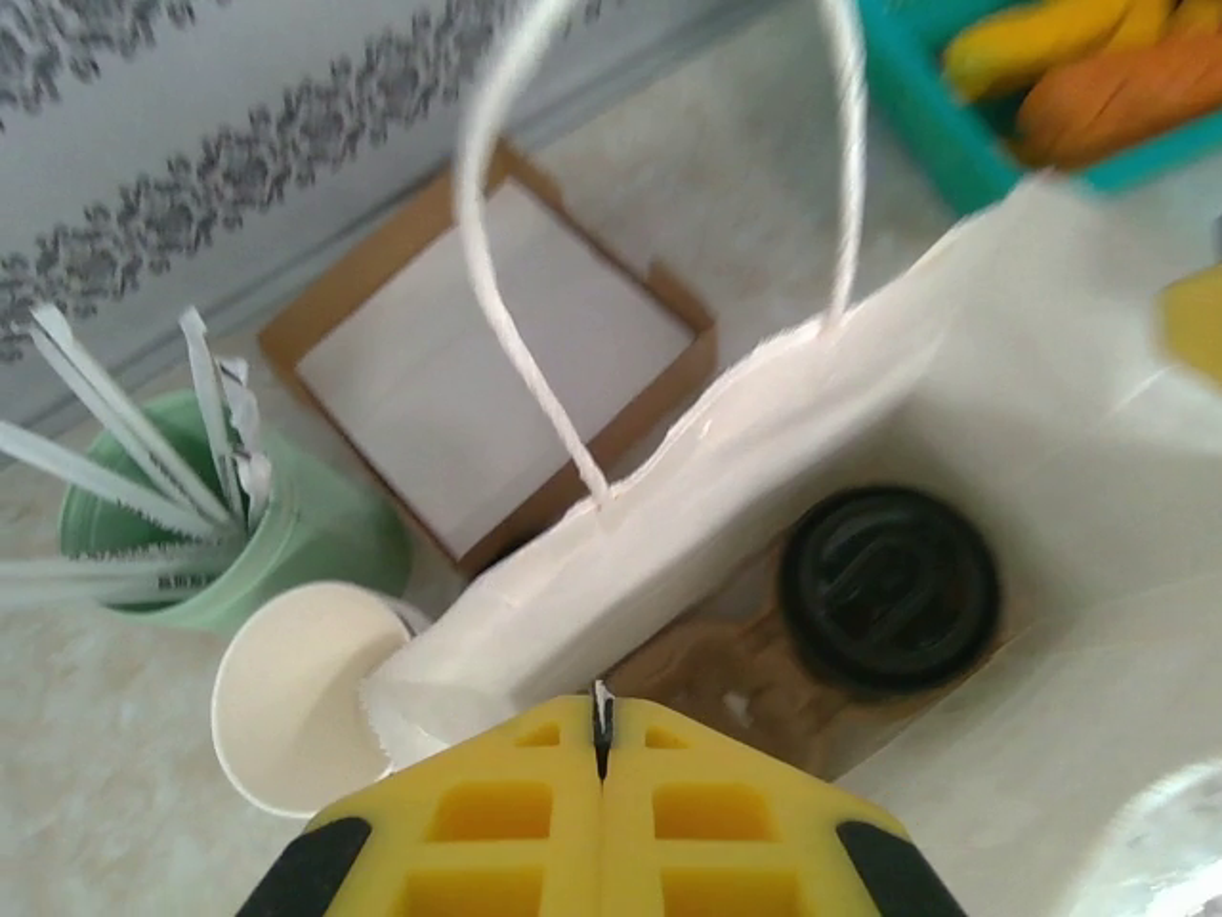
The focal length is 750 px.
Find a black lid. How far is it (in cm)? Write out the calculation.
Pixel: (888, 577)
Edge pixels: (779, 590), (999, 590)
Size in the image = 999 - 779 = 220 px
Actual size ≈ 8.8 cm
Depth = focal length × actual size / size in the image = 750 × 8.8 / 220 = 30.0 cm
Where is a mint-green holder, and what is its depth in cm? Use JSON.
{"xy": [329, 526], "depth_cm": 37.2}
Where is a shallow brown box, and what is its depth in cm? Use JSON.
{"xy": [340, 291], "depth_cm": 49.8}
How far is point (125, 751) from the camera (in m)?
0.46
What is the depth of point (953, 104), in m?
0.39
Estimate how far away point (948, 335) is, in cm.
26.1
